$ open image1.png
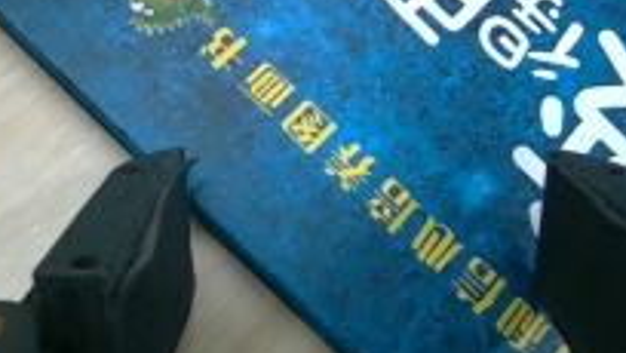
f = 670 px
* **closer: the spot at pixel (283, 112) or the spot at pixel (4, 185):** The spot at pixel (283, 112)
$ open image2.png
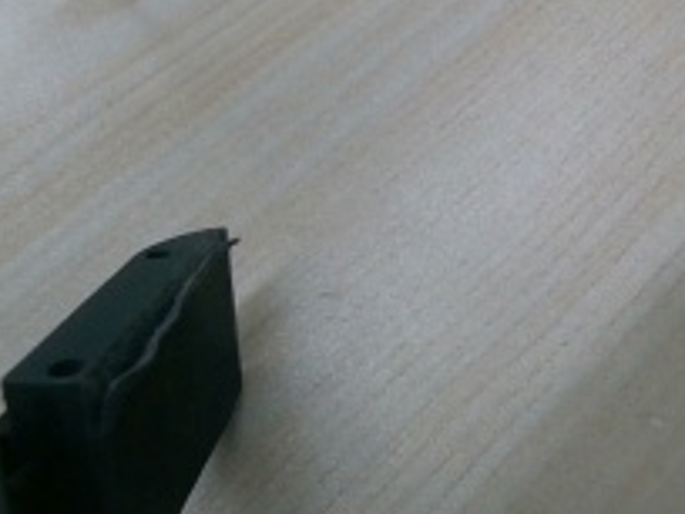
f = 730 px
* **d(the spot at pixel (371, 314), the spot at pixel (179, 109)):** 50 mm
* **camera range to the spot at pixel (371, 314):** 112 mm
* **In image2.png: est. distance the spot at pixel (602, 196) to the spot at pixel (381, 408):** 49 mm
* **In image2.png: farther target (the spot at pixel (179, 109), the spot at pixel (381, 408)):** The spot at pixel (179, 109)
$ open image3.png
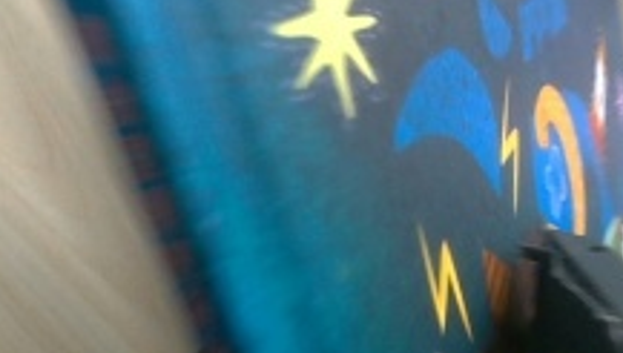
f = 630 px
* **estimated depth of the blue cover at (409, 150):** 77 mm
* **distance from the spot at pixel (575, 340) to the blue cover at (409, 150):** 34 mm
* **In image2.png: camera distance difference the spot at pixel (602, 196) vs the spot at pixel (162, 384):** 41 mm
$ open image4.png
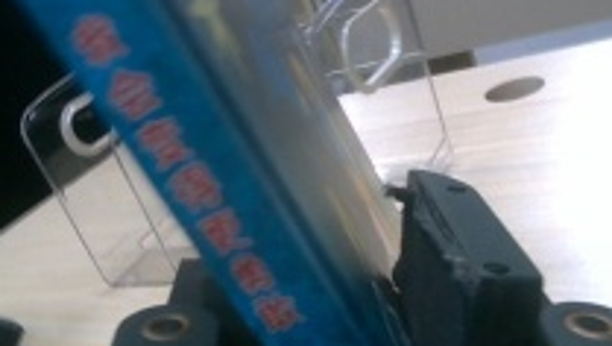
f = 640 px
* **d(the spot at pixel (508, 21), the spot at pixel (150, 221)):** 1450 mm
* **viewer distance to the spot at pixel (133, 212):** 461 mm
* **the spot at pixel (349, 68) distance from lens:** 344 mm
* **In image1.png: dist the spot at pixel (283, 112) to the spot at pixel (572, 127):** 50 mm
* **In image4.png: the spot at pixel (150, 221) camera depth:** 451 mm
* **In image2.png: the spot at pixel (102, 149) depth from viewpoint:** 128 mm
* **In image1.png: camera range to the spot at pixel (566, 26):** 120 mm
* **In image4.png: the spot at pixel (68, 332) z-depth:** 443 mm
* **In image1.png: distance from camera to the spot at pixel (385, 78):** 110 mm
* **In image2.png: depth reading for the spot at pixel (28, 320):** 118 mm
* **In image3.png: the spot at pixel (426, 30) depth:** 86 mm
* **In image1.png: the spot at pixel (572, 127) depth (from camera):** 113 mm
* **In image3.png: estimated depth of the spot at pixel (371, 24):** 75 mm
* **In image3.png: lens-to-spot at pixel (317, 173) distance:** 62 mm
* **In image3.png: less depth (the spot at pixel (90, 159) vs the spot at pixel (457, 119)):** The spot at pixel (457, 119)
